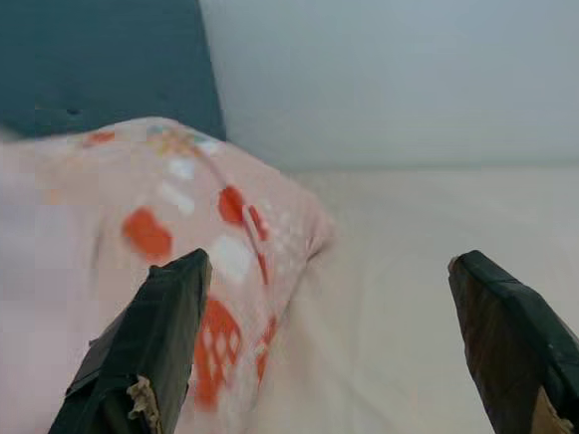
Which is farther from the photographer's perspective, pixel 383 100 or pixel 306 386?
pixel 383 100

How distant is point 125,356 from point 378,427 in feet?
1.01

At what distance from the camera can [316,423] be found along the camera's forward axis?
33.3cm

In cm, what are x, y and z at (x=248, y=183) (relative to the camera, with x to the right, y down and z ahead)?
(-5.4, -4.4, 53.8)

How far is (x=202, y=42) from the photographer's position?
87.2 centimetres

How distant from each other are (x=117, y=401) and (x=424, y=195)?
2.434 feet

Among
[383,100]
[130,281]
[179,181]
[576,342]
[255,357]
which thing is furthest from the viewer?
[383,100]

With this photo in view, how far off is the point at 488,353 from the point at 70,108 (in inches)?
24.32

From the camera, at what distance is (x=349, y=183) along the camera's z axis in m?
0.84

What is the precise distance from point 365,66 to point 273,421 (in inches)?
27.85

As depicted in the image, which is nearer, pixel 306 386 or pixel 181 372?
pixel 181 372

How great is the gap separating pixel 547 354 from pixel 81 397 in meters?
0.08

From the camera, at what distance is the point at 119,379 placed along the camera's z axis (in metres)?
0.07

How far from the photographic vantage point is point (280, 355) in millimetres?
414

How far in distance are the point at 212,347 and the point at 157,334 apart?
278 millimetres

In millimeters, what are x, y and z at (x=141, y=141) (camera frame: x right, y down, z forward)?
(-182, -92, 496)

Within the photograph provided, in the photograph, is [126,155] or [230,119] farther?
[230,119]

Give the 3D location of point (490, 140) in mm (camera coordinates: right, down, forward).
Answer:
(408, -154, 817)

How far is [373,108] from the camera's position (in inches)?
33.56

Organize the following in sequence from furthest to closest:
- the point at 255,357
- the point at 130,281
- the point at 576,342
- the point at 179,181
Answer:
1. the point at 179,181
2. the point at 255,357
3. the point at 130,281
4. the point at 576,342

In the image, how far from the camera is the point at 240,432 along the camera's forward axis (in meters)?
0.33

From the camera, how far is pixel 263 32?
86.7cm

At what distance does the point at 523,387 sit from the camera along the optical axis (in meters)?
0.07
